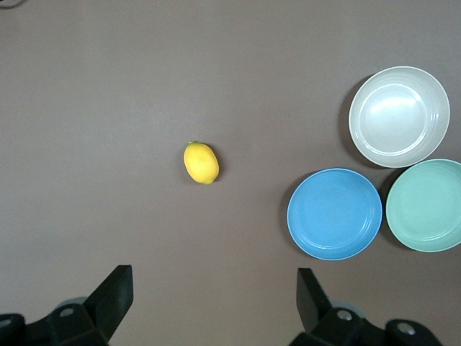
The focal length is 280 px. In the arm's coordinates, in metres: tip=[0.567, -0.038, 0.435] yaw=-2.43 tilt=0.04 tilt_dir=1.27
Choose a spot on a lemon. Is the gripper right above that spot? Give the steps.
Lemon: pixel (202, 166)
Going straight down, the gripper lands at: (234, 183)
Error right in the picture ≈ -0.060 m
Error up in the picture ≈ 0.042 m
Picture right, in the arm's axes = (cos(yaw), sin(yaw)) = (cos(-2.43), sin(-2.43)) = (-0.757, -0.653)
Picture up, in the arm's axes = (-sin(yaw), cos(yaw)) = (0.653, -0.757)
Move = error right × picture right + error up × picture up = -0.060 × (-0.757, -0.653) + 0.042 × (0.653, -0.757) = (0.073, 0.007) m
Target = tip + move = (0.567, -0.038) + (0.073, 0.007) = (0.640, -0.031) m
Distance to move = √(0.073² + 0.007²) = 0.073 m
Lined up (within 0.02 m)? 0.073 ≥ 0.02, so no
